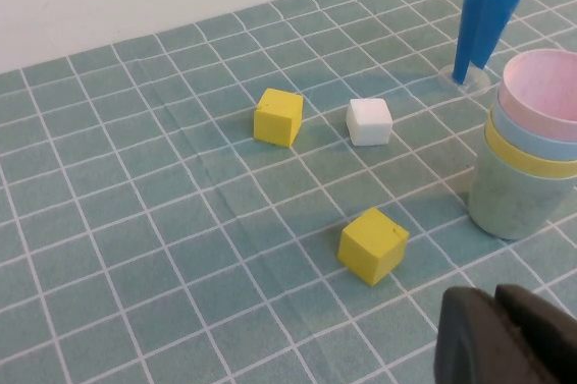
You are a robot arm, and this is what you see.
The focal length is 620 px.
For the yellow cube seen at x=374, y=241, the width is 50mm.
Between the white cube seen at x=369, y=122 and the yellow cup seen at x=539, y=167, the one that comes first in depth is the yellow cup.
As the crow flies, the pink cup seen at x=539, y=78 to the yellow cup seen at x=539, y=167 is 61mm.
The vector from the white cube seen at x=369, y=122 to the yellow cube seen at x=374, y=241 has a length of 139mm.
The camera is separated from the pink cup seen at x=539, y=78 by 425mm.
